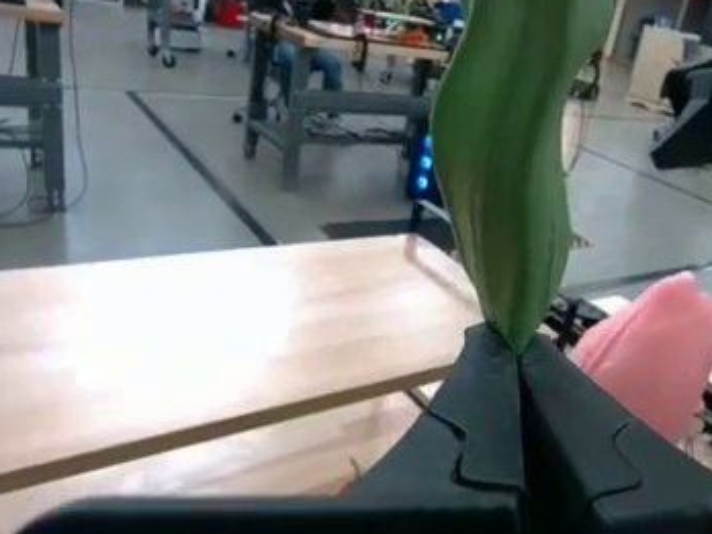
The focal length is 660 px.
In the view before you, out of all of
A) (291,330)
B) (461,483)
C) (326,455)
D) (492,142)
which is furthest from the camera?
(326,455)

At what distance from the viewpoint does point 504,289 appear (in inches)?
3.90

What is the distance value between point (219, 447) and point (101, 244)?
242.5 centimetres

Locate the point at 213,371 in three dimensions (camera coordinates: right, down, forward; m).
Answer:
(-0.078, 0.059, 0.393)

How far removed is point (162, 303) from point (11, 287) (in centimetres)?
9.1

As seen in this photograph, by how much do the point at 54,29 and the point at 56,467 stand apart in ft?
9.493

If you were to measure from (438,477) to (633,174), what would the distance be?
17.395ft

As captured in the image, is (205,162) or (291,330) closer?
(291,330)

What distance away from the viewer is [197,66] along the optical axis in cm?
553.1

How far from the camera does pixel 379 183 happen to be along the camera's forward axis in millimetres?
3989

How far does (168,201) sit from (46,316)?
296.3 centimetres

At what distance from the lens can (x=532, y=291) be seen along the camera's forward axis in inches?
3.90

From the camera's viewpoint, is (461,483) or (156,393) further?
(156,393)

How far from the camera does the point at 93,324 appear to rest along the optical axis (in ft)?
1.383

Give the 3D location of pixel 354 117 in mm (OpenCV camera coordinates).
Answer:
(8, -953, 4251)

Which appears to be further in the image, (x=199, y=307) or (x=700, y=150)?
(x=199, y=307)

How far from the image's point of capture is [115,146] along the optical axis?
3919mm

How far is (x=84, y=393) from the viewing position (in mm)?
362

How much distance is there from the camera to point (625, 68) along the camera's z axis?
523.2cm

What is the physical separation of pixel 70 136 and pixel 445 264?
383.1cm

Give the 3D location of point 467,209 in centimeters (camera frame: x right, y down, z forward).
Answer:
(1.7, -0.9, 9.9)

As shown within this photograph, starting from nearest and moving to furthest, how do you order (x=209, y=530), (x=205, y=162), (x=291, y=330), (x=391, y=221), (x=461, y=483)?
(x=209, y=530) < (x=461, y=483) < (x=291, y=330) < (x=391, y=221) < (x=205, y=162)

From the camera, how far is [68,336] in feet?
1.336
